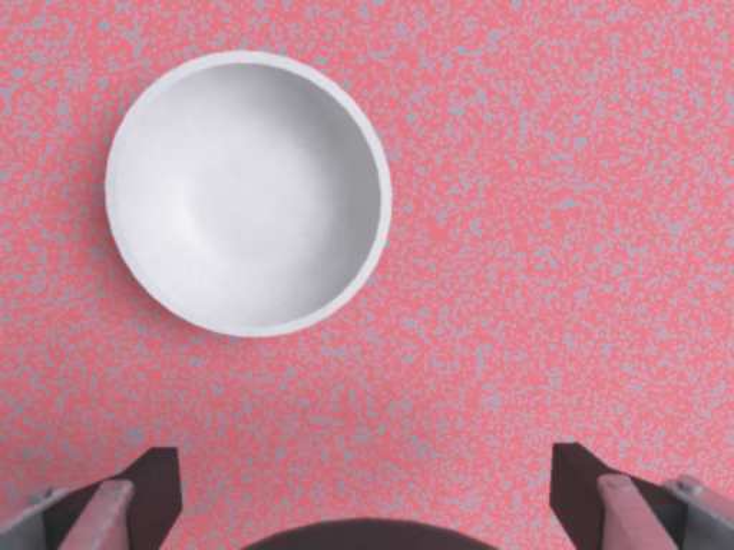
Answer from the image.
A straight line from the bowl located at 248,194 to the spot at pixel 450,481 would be 5.0 inches long.
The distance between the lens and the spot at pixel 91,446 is 6.4 inches.
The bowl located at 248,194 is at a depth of 5.8 inches.
